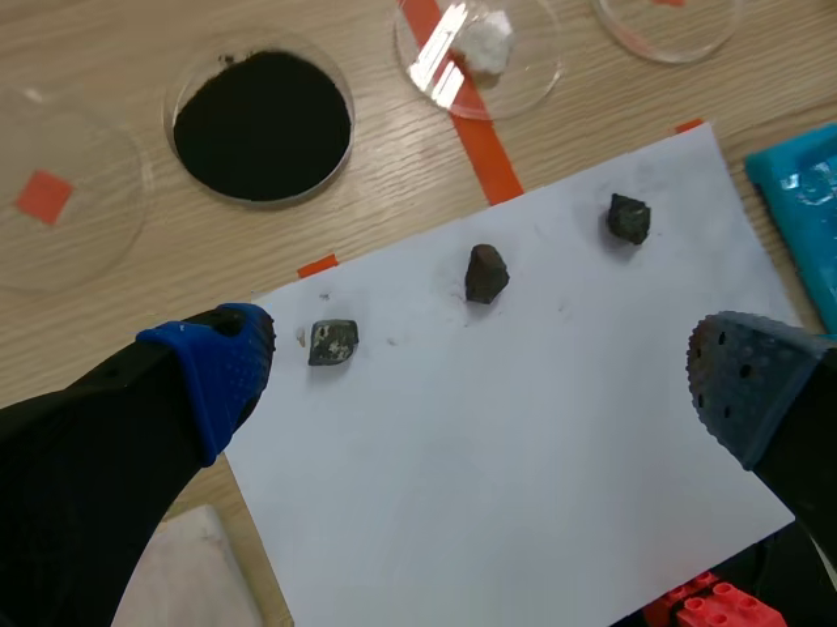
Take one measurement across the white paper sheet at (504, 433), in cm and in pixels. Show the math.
Real span ≈ 29.8 cm
Edge pixels: (258, 528), (800, 319)
Span in pixels = sqrt((800 - 258)^2 + (528 - 319)^2) = 581 px
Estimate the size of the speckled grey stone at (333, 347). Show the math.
Real span ≈ 2.0 cm
Edge pixels: (333, 319), (333, 365)
Span in pixels = 365 - 319 = 46 px
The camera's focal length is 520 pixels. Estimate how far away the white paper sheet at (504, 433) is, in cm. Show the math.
Depth = focal length * real span / span in pixels = 520 * 29.8 / 581 = 26.7 cm
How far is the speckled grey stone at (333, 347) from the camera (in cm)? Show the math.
Depth = focal length * real span / span in pixels = 520 * 2.0 / 46 = 22.6 cm
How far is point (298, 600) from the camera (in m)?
0.226
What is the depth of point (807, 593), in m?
0.255
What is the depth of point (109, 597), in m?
0.070
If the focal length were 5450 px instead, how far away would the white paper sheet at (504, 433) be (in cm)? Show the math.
Depth = focal length * real span / span in pixels = 5450 * 29.8 / 581 = 279.5 cm
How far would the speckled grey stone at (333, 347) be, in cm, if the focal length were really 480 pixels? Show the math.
Depth = focal length * real span / span in pixels = 480 * 2.0 / 46 = 20.9 cm
